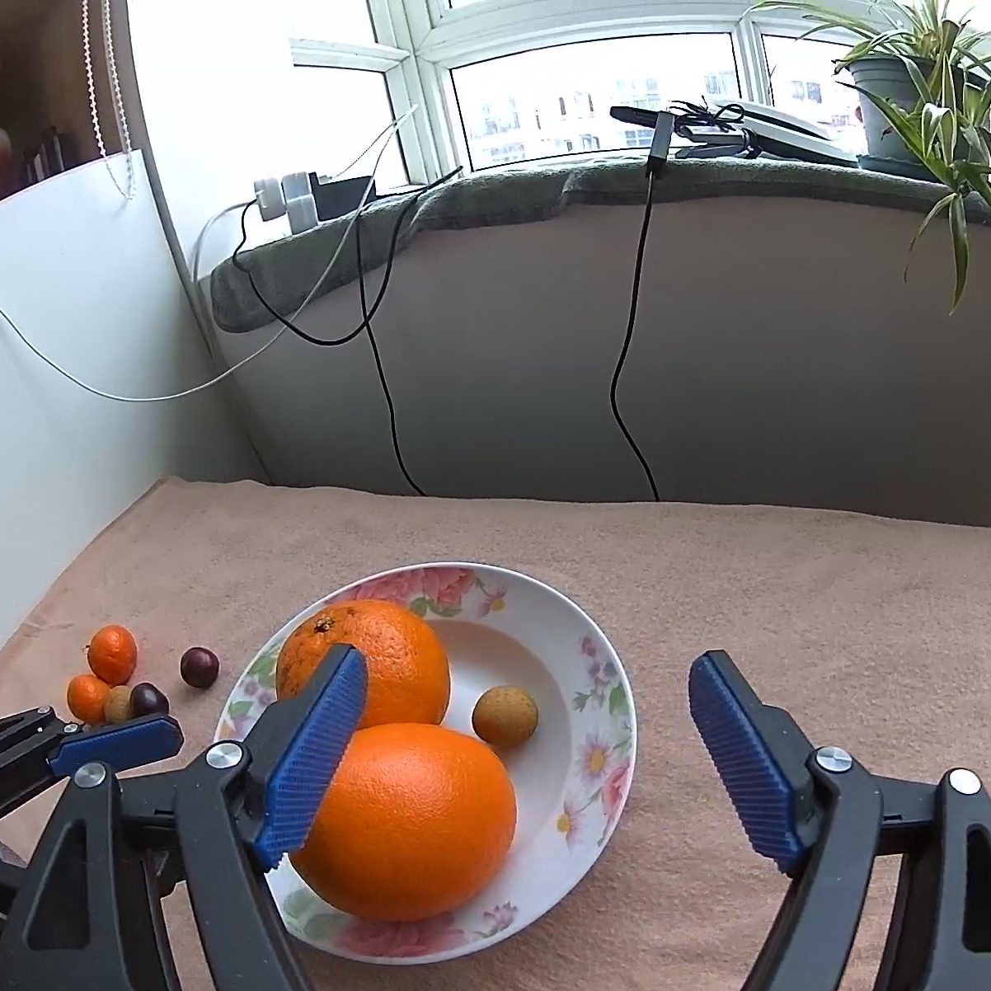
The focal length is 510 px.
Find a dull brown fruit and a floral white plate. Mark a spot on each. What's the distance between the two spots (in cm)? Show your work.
Dull brown fruit: at (504, 716), depth ≈ 18.4 cm
Floral white plate: at (504, 627), depth ≈ 22.2 cm
Gap in the image plane ≈ 2.8 cm
Depth gap = 22.2 - 18.4 = 3.8 cm
Straight-line distance = √(gap in the image plane² + depth gap²) = √(2.8² + 3.8²) = 4.7 cm
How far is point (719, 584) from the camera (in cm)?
23.9
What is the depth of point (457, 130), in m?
0.912
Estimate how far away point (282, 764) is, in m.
0.072
